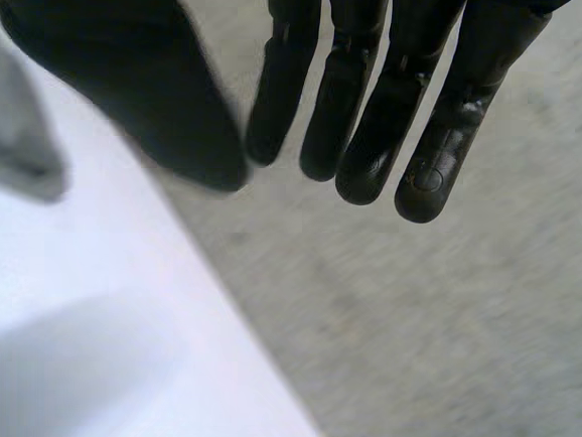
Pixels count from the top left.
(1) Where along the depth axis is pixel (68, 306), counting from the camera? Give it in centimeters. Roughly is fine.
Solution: 42cm
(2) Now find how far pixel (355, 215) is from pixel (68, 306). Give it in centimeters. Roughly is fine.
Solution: 41cm
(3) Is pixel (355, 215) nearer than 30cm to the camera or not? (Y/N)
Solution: N
